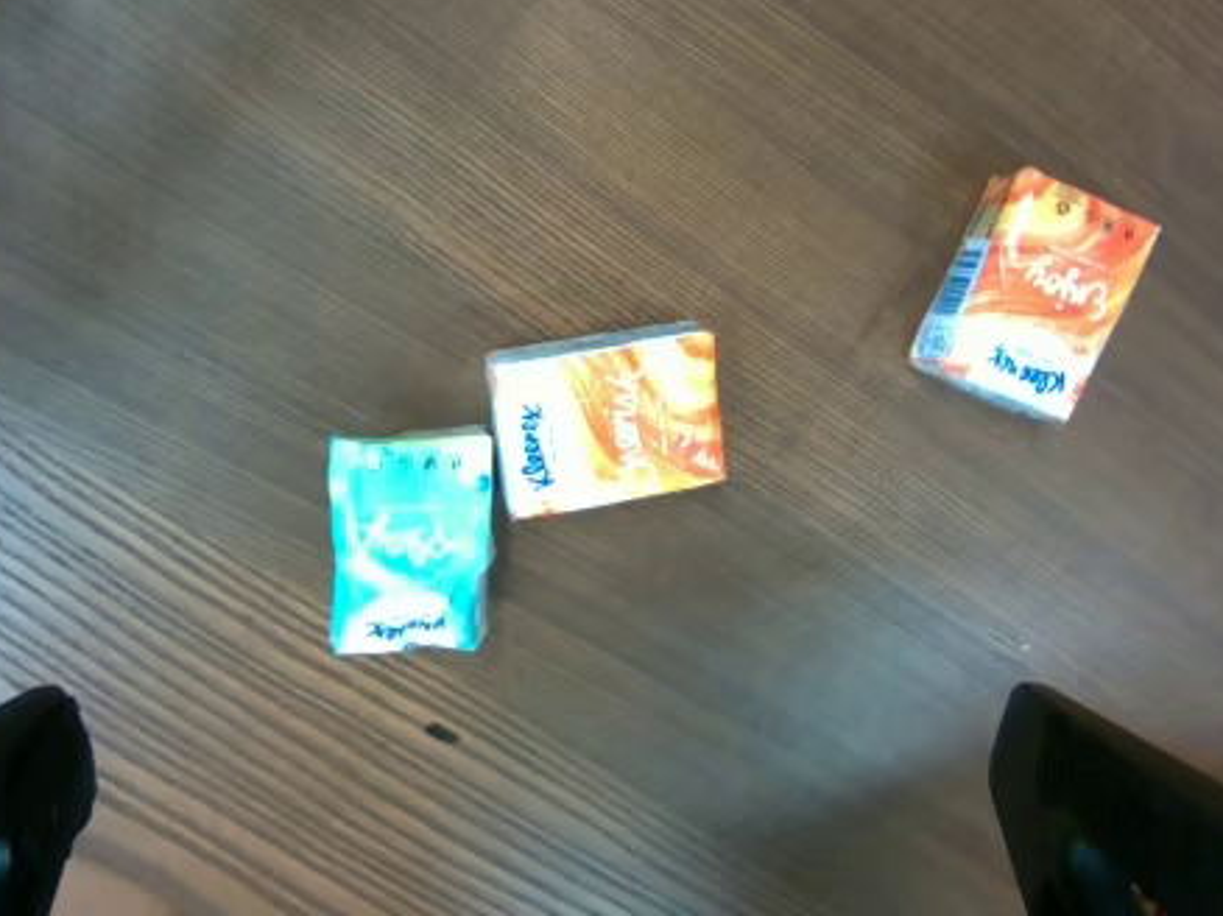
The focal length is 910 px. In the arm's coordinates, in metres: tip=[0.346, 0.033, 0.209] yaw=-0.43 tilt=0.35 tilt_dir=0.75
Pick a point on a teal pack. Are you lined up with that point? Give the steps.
Teal pack: pixel (414, 478)
Going straight down, the gripper lands at: (456, 442)
Offset right in the picture ≈ -0.013 m
Offset up in the picture ≈ -0.010 m
Picture right, in the arm's axes = (cos(yaw), sin(yaw)) = (cos(-0.43), sin(-0.43)) = (0.909, -0.417)
Picture up, in the arm's axes = (-sin(yaw), cos(yaw)) = (0.417, 0.909)
Move = offset right * picture right + offset up * picture up = -0.013 * (0.909, -0.417) + (-0.010) * (0.417, 0.909) = (-0.016, -0.004) m
New position = tip + move = (0.346, 0.033) + (-0.016, -0.004) = (0.330, 0.029) m
Distance to move = sqrt((-0.016)^2 + (-0.004)^2) = 0.016 m
Lined up (within 0.02 m)? 0.016 < 0.02, so yes
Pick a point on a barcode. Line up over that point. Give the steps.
Barcode: pixel (961, 277)
Going straight down, the gripper lands at: (456, 442)
Offset right in the picture ≈ 0.174 m
Offset up in the picture ≈ 0.053 m
Picture right, in the arm's axes = (cos(yaw), sin(yaw)) = (cos(-0.43), sin(-0.43)) = (0.909, -0.417)
Picture up, in the arm's axes = (-sin(yaw), cos(yaw)) = (0.417, 0.909)
Move = offset right * picture right + offset up * picture up = 0.174 * (0.909, -0.417) + 0.053 * (0.417, 0.909) = (0.180, -0.024) m
New position = tip + move = (0.346, 0.033) + (0.180, -0.024) = (0.526, 0.009) m
Distance to move = sqrt(0.180^2 + (-0.024)^2) = 0.182 m
Lined up before the move (within 0.02 m)? 0.182 >= 0.02, so no
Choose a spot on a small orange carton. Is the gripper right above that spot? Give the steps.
Small orange carton: pixel (1040, 277)
Going straight down, the gripper lands at: (456, 442)
Offset right in the picture ≈ 0.192 m
Offset up in the picture ≈ 0.053 m
Picture right, in the arm's axes = (cos(yaw), sin(yaw)) = (cos(-0.43), sin(-0.43)) = (0.909, -0.417)
Picture up, in the arm's axes = (-sin(yaw), cos(yaw)) = (0.417, 0.909)
Move = offset right * picture right + offset up * picture up = 0.192 * (0.909, -0.417) + 0.053 * (0.417, 0.909) = (0.197, -0.032) m
New position = tip + move = (0.346, 0.033) + (0.197, -0.032) = (0.543, 0.001) m
Distance to move = sqrt(0.197^2 + (-0.032)^2) = 0.200 m
Lined up (within 0.02 m)? 0.200 >= 0.02, so no
